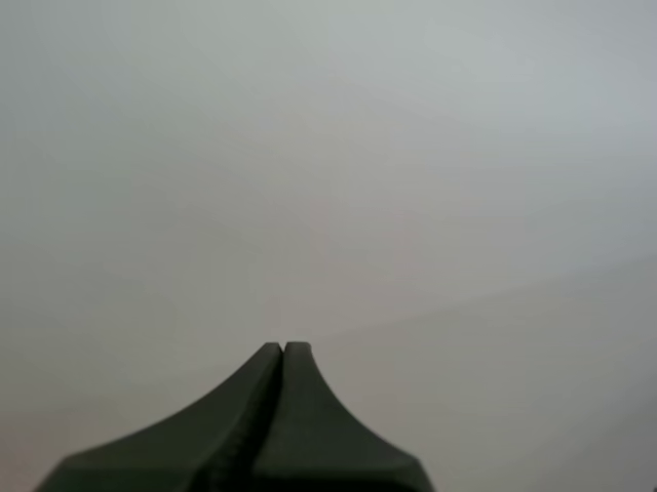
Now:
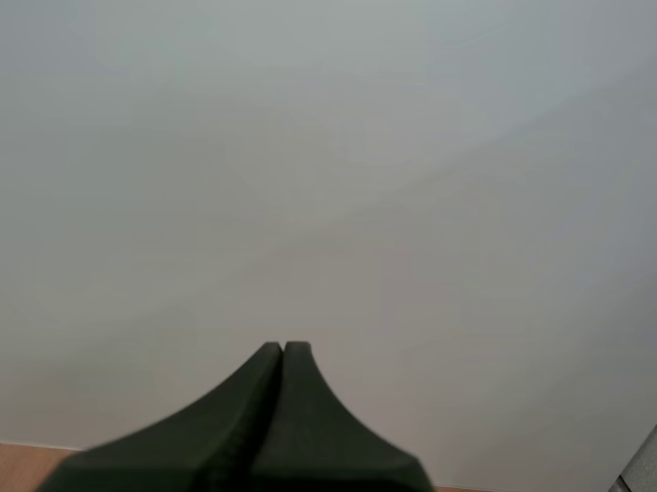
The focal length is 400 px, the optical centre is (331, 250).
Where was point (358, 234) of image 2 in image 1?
[340, 355]
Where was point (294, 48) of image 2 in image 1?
[317, 201]
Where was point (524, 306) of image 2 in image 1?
[474, 444]
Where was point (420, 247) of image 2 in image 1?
[391, 376]
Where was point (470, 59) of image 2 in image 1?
[457, 238]
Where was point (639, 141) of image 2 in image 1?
[585, 326]
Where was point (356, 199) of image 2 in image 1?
[344, 327]
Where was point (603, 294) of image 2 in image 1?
[545, 446]
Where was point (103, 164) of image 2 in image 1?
[133, 255]
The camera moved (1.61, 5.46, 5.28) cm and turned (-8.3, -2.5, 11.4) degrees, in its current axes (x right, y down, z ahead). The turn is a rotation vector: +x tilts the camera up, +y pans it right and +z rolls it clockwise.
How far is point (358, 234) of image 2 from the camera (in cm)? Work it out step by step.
Match in image 1: (340, 355)
Lens distortion: small
Corrected for the turn = (340, 355) rotated by (8.3, 2.5, -11.4) degrees = (371, 290)
Shift in y = 290 − 234 = 56 px
Pixels from centre = 290 − 250 = 40 px
Depth = (focal length × move down − pixels from centre × move ahead) / shift = (400 × 5.46 − 40 × 5.28) / 56 = (2184 − 211.2) / 56 = 1972.8 / 56 = 35.2 cm
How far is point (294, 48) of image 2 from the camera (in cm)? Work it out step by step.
Match in image 1: (317, 201)
Lens distortion: small
Corrected for the turn = (317, 201) rotated by (8.3, 2.5, -11.4) degrees = (319, 143)
Shift in y = 143 − 48 = 95 px
Pixels from centre = 143 − 250 = -107 px
Depth = (focal length × move down − pixels from centre × move ahead) / shift = (400 × 5.46 − (-107) × 5.28) / 95 = (2184 − (-564.96)) / 95 = 2748.96 / 95 = 28.9 cm
